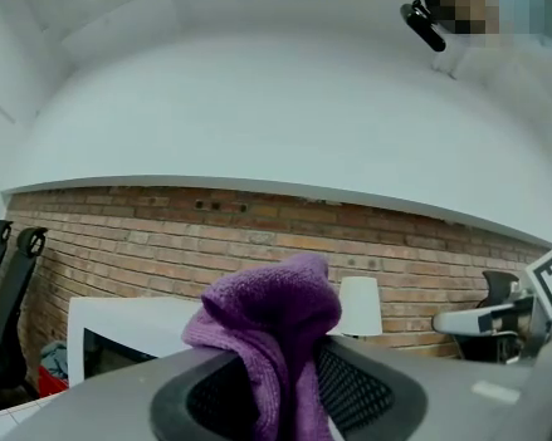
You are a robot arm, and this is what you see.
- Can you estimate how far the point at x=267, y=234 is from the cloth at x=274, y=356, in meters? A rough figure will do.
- ~0.66 meters.
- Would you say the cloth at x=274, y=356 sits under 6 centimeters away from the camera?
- No.
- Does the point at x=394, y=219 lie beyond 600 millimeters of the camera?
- Yes.
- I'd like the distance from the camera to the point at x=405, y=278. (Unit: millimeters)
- ~661 millimeters.
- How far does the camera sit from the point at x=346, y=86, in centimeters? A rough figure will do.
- ~86 centimeters.
